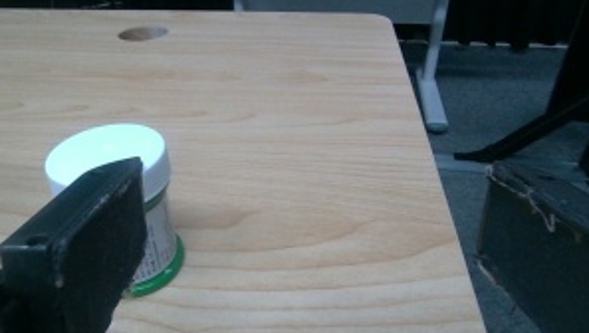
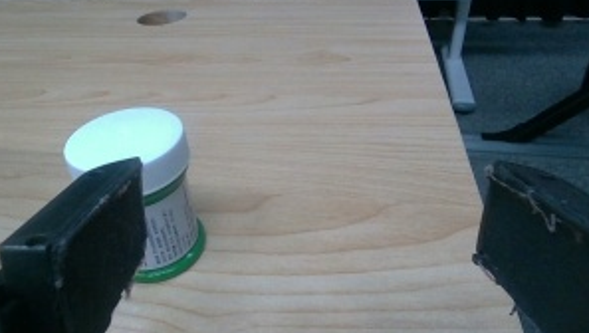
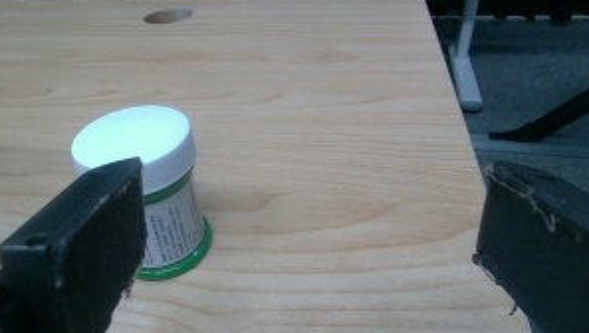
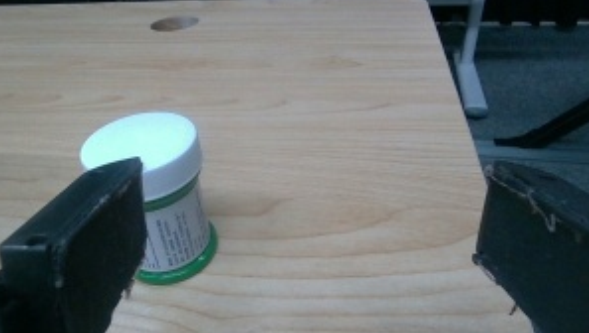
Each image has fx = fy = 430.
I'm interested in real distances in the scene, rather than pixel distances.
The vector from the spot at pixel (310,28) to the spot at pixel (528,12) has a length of 1972 millimeters.
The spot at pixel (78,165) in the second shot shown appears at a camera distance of 126 millimeters.
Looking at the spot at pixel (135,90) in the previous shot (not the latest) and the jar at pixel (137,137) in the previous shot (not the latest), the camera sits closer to the jar at pixel (137,137) in the previous shot (not the latest).
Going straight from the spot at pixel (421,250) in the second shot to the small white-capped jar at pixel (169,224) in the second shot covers 97 millimeters.
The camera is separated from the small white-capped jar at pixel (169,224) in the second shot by 154 millimeters.
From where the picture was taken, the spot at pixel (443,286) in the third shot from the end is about 159 millimeters away.
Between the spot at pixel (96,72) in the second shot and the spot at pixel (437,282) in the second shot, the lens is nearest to the spot at pixel (437,282) in the second shot.
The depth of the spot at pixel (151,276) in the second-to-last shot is 160 millimeters.
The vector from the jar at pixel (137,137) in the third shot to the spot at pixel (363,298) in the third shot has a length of 97 millimeters.
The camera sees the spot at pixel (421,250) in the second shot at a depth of 173 millimeters.
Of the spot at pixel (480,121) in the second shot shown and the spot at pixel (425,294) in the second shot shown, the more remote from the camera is the spot at pixel (480,121) in the second shot shown.
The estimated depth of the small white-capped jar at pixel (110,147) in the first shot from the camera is 149 millimeters.
